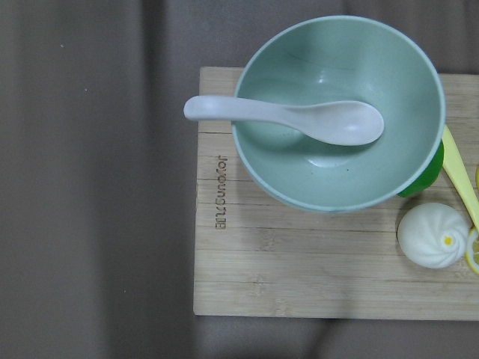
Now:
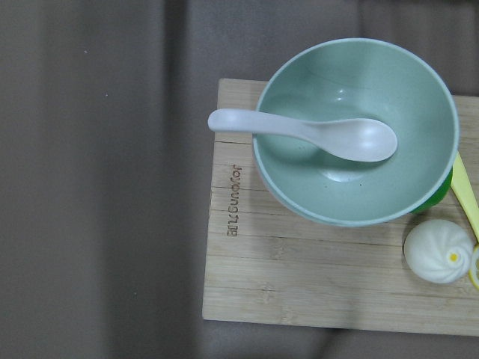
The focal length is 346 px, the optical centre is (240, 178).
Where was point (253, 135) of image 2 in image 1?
[232, 123]
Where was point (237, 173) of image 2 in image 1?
[223, 164]
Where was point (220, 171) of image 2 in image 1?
[205, 163]
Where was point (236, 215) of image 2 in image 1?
[224, 207]
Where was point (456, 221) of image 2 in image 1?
[451, 204]
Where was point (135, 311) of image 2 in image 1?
[125, 309]
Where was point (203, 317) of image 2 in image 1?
[195, 312]
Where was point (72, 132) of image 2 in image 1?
[53, 129]
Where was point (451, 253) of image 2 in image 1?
[446, 237]
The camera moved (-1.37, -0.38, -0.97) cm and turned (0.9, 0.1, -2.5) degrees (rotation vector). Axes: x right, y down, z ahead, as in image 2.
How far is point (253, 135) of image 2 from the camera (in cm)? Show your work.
Match in image 1: (232, 123)
Lens distortion: small
Without the rotation = (232, 123) rotated by (-0.9, -0.1, 2.5) degrees = (234, 128)
Disparity in x = 234 - 253 = -19 px
Pixels from centre = 234 - 240 = -6 px
Depth = (focal length · move right - pixels from centre · move ahead) / disparity = (346 · (-1.37) - (-6) · (-0.97)) / (-19) = (-474.02 - 5.82) / (-19) = -479.84 / (-19) = 25.3 cm
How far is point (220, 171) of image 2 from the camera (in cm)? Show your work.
Match in image 1: (205, 163)
Lens distortion: small
Without the rotation = (205, 163) rotated by (-0.9, -0.1, 2.5) degrees = (205, 167)
Disparity in x = 205 - 220 = -15 px
Pixels from centre = 205 - 240 = -35 px
Depth = (focal length · move right - pixels from centre · move ahead) / disparity = (346 · (-1.37) - (-35) · (-0.97)) / (-15) = (-474.02 - 33.95) / (-15) = -507.97 / (-15) = 33.9 cm
